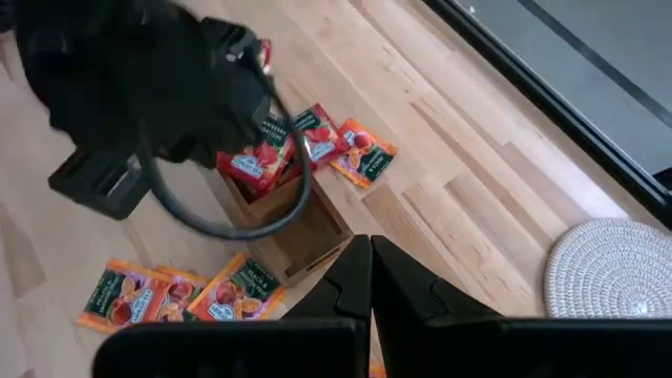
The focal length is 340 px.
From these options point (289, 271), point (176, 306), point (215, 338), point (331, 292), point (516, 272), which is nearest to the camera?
point (215, 338)

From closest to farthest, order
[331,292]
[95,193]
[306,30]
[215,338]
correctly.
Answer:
1. [215,338]
2. [331,292]
3. [95,193]
4. [306,30]

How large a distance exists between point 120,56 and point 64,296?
0.333 meters

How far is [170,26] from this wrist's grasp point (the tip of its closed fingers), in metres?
0.119

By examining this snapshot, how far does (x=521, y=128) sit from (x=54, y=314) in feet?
1.858

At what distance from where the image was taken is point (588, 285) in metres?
0.364

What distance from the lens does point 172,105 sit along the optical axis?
152 mm

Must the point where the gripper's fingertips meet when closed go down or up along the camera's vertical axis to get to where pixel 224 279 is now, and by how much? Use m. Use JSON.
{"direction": "down", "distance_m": 0.072}

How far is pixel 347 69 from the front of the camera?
1.516ft

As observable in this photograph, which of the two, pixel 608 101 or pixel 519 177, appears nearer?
pixel 519 177

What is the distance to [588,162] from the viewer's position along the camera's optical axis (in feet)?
1.400

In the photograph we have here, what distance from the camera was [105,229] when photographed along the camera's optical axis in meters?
0.368

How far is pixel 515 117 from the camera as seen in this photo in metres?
0.446

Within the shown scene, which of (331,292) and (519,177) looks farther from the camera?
(519,177)

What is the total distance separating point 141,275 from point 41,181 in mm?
173

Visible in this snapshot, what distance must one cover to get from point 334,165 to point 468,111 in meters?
0.194

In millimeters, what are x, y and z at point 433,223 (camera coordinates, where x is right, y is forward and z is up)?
(103, 388, -38)

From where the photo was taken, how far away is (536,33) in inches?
65.81

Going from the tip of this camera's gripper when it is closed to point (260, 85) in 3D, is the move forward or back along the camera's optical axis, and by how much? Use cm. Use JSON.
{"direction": "forward", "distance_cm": 11.8}

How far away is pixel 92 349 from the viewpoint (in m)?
0.326

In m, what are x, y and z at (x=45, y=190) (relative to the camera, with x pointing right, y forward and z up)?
(-0.335, 0.380, -0.001)

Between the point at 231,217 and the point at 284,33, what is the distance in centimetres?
27.5

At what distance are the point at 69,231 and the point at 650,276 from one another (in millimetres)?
635

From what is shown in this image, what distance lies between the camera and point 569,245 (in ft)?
1.245

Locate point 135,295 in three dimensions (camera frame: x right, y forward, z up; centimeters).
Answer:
(-20.5, 33.5, -10.5)

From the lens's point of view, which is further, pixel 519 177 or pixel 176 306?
pixel 519 177

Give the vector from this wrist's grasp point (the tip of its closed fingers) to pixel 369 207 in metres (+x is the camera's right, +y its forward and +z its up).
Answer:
(0.020, 0.282, -0.001)
